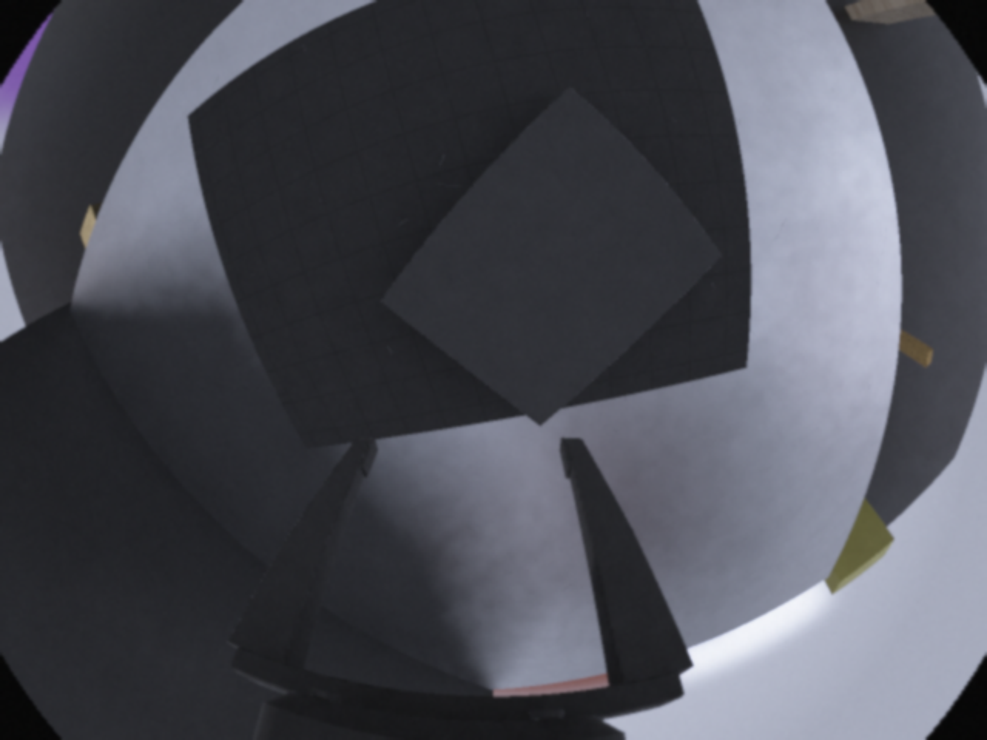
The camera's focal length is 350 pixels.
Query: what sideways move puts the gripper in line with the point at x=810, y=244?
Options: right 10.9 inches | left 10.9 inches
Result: right 10.9 inches
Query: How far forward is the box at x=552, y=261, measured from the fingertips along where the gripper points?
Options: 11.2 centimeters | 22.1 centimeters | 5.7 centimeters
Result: 11.2 centimeters
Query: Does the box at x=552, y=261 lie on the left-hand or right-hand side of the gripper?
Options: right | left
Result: right
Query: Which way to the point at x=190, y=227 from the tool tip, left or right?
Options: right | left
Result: left
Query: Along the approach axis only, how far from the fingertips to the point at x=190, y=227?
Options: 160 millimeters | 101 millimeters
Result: 160 millimeters
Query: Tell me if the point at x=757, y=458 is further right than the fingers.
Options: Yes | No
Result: Yes
